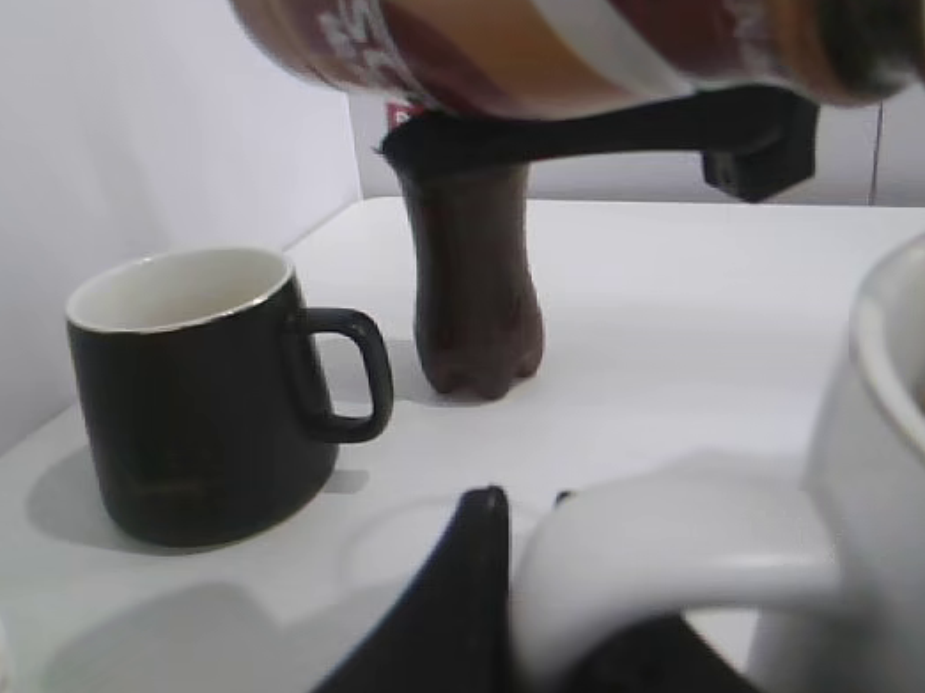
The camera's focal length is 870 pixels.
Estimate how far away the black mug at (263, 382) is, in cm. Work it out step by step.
Actual size: about 11.0 cm
Opposite edges: (85, 423), (387, 355)
Size in the image = sqrt((387 - 85)^2 + (423 - 355)^2) = 310 px
Distance from the camera = focal length * actual size / size in the image = 870 * 11.0 / 310 = 30.9 cm
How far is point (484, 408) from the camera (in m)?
0.401
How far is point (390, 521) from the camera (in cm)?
33.0
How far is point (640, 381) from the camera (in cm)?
41.5
